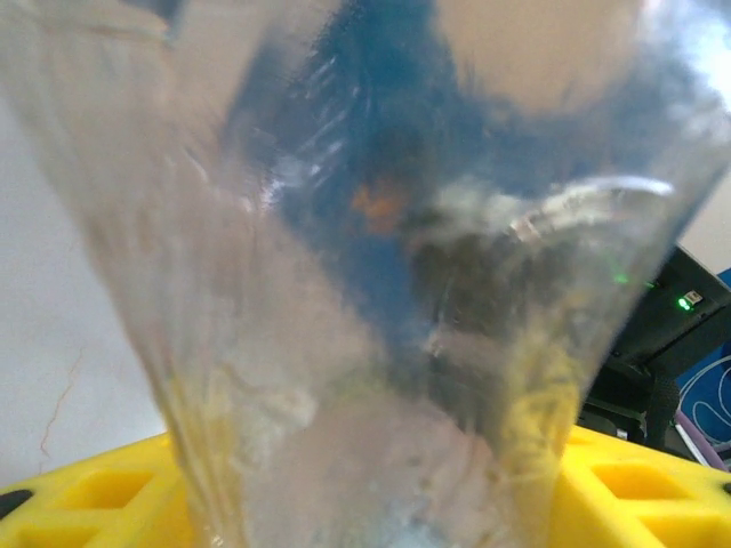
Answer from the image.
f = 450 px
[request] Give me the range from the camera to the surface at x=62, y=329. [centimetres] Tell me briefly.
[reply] Maybe 45.1 cm.
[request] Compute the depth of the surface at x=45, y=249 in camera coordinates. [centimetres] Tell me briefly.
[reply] 48.3 cm.
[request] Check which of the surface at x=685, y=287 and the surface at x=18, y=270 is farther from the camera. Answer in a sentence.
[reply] The surface at x=18, y=270, it's more distant.
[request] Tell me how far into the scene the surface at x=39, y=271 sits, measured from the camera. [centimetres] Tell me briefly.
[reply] Approximately 46.4 cm.
